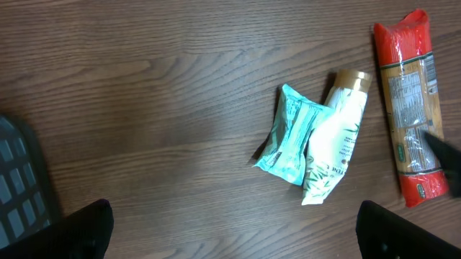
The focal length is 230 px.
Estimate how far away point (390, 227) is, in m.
0.07
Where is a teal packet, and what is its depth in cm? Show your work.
Pixel: (300, 114)
Opposite edges: (275, 174), (307, 99)
Size in pixels = sqrt((307 - 275)^2 + (174 - 99)^2) = 82 px
True size ≈ 11.7 cm
Distance from the camera = focal length * true size / size in pixels = 230 * 11.7 / 82 = 32.8 cm
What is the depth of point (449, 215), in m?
0.44
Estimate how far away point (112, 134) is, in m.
0.33
